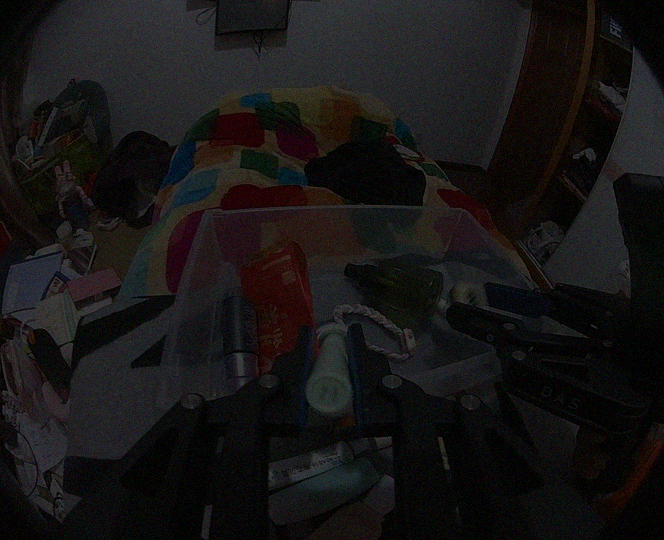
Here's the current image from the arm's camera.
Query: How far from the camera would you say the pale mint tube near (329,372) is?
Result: roughly 79 mm
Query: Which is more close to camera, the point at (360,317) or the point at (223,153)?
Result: the point at (360,317)
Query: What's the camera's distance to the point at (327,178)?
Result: roughly 554 mm
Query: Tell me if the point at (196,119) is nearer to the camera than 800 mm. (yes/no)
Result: no
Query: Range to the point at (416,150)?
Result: roughly 802 mm
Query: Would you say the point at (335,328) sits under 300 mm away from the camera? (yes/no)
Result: yes
